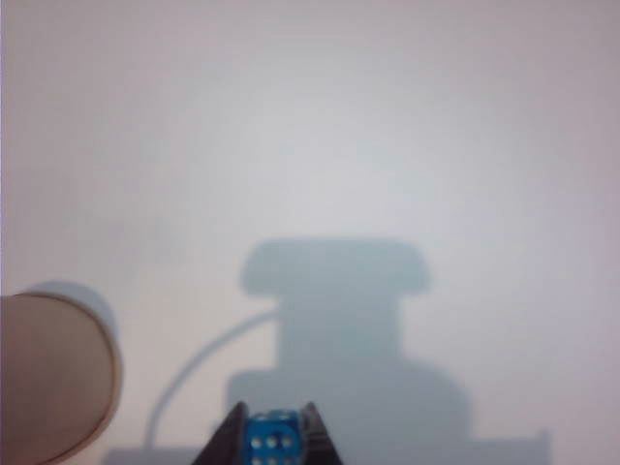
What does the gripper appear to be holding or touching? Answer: A small blue object with pale dots
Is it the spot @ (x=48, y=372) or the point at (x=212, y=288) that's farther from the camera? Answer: point at (x=212, y=288)
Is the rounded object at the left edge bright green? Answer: No, the rounded object at the left edge is tan or brown.
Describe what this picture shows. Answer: A pale, plain surface has a large soft shadow across it, with a rounded tan object at the left edge and a small blue dotted object between dark gripper parts at the bottom.
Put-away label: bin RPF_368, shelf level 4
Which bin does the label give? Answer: RPF_368
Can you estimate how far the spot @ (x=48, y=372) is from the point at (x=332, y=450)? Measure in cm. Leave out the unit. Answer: 11.7
